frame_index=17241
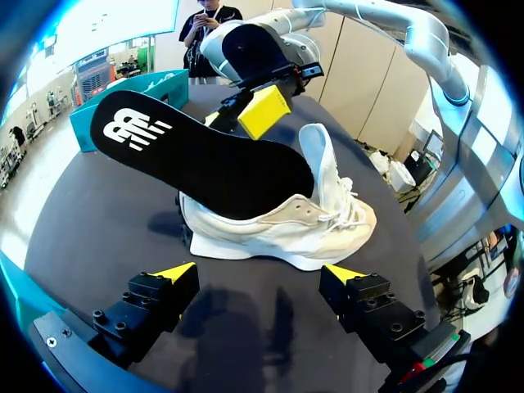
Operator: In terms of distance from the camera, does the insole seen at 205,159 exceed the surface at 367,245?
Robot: Nope.
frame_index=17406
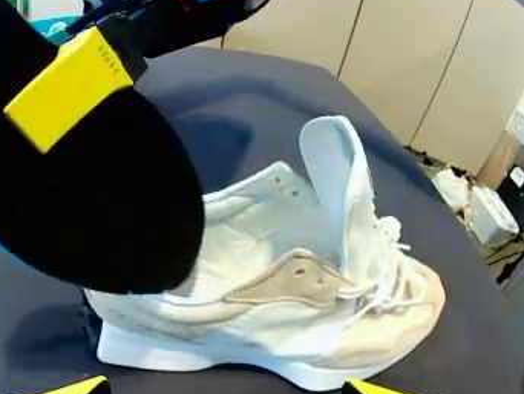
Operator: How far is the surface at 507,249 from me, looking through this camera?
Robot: Approx. 200.8 cm.
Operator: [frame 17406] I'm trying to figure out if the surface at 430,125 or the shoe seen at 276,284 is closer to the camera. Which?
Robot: The shoe seen at 276,284.
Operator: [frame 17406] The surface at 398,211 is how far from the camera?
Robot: Approx. 42.9 cm.
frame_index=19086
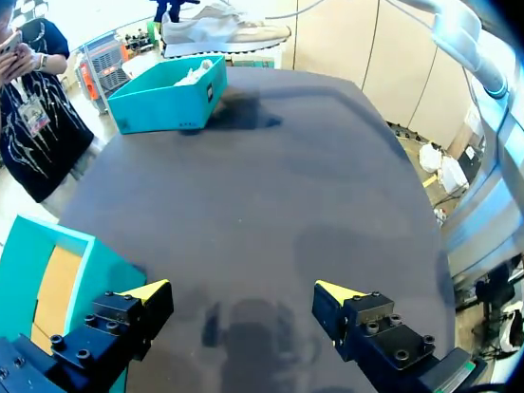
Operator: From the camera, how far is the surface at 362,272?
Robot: Approx. 29.8 cm.
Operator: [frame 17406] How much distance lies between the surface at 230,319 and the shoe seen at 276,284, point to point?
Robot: Approx. 3.3 cm.
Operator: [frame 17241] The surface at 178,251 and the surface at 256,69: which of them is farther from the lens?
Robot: The surface at 178,251.
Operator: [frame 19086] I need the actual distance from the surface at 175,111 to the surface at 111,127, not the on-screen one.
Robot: Approx. 244.4 cm.
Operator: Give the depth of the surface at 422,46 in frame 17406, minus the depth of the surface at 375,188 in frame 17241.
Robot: 159.1 cm.
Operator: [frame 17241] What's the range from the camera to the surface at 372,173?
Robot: Approx. 43.2 cm.
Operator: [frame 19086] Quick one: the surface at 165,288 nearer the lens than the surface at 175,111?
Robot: Yep.
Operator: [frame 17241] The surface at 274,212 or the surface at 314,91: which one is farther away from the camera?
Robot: The surface at 314,91.
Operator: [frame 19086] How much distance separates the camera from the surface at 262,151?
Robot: Approx. 47.1 cm.
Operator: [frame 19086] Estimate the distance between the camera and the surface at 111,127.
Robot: Approx. 201.4 cm.
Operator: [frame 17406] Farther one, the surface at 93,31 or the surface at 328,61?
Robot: The surface at 328,61.
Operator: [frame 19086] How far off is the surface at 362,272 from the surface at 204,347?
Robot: Approx. 27.8 cm.
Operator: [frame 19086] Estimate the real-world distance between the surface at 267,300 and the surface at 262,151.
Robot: Approx. 33.0 cm.
